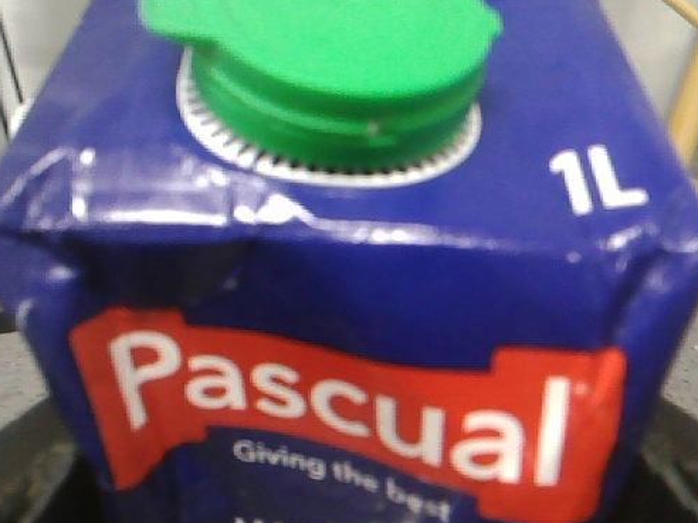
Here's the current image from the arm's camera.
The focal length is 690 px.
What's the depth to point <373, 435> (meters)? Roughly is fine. 0.07
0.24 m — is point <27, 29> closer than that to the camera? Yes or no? no
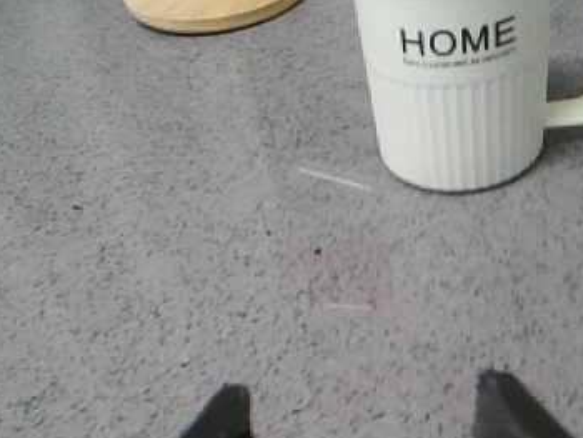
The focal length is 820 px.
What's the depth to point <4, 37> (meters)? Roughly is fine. 0.57
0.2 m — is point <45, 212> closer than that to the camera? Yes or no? no
